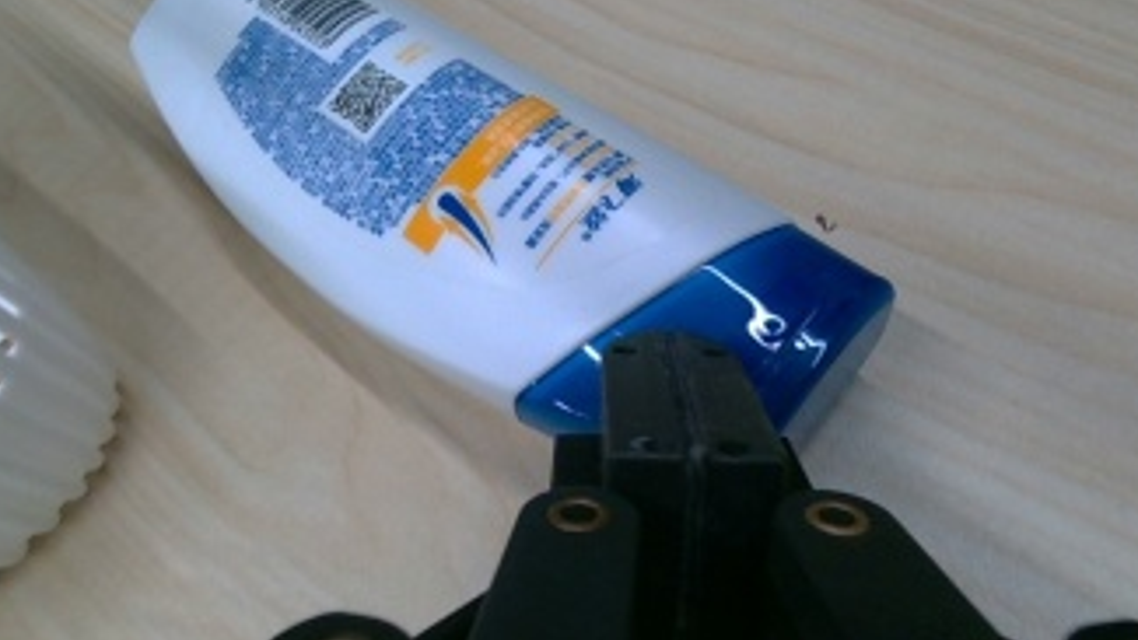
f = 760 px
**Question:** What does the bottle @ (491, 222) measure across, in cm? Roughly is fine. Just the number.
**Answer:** 6

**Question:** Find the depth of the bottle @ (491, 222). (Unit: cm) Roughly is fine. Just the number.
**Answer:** 13

